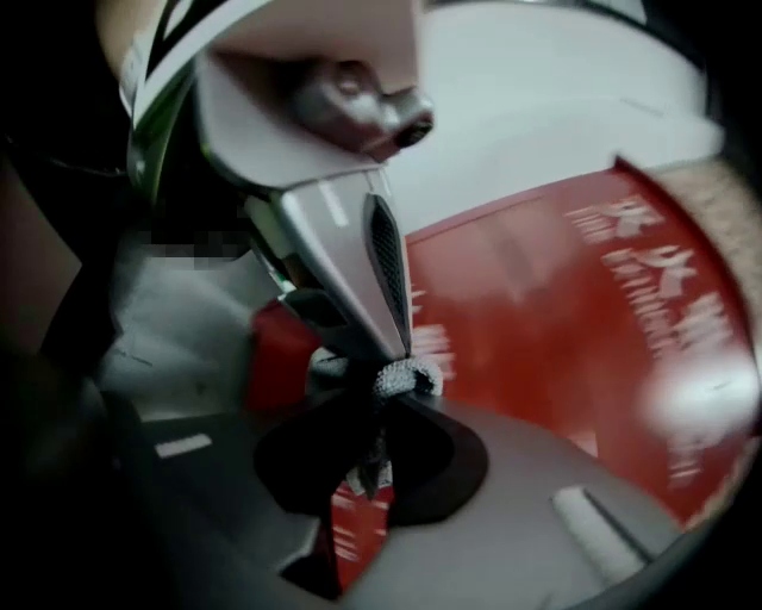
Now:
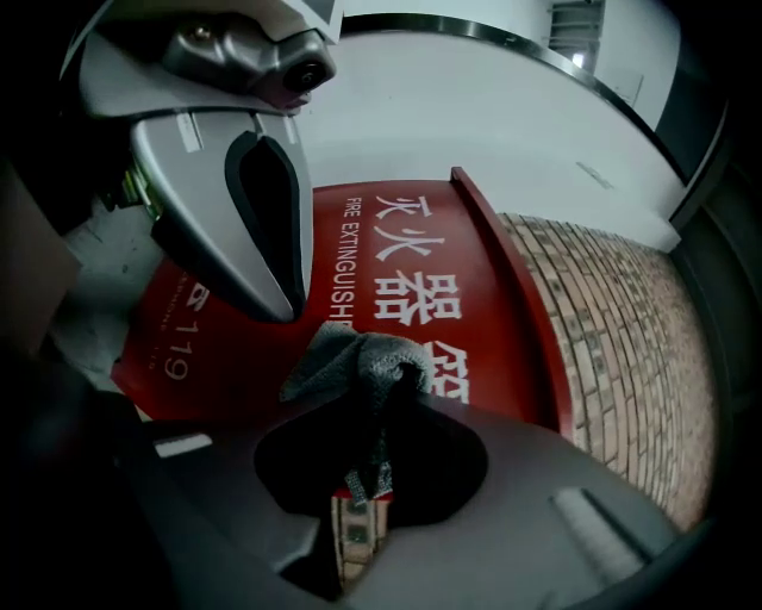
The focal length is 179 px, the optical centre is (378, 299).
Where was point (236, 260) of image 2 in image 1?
moved
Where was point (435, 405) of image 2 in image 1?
on the gripper
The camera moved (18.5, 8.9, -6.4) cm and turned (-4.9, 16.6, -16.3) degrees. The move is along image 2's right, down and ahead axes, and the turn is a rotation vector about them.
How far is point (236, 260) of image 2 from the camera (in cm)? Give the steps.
Match in image 1: it moved, so can't triangulate
Estimated depth ≈ 5.3 cm
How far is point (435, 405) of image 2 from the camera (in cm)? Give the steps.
Match in image 1: it moves with the camera, so can't triangulate
Estimated depth ≈ 7.3 cm
